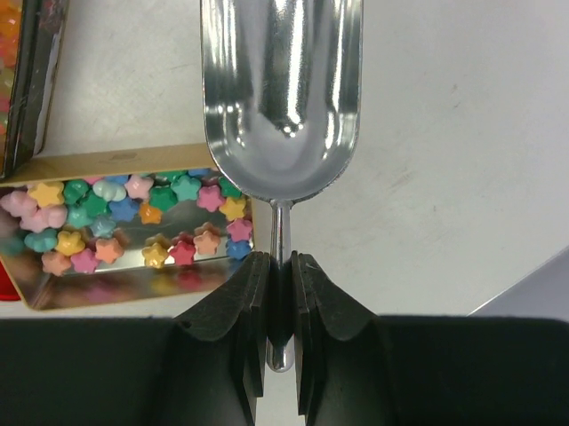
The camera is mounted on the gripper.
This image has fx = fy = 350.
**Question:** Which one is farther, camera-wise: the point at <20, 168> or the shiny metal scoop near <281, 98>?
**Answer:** the point at <20, 168>

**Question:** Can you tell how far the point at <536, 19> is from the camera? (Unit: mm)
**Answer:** ~278 mm

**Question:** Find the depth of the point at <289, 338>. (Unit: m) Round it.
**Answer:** ~0.12 m

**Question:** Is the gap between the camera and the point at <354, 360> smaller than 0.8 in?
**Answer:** no

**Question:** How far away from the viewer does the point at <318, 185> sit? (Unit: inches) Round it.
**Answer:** ~5 in

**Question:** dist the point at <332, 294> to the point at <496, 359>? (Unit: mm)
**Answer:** ~66 mm

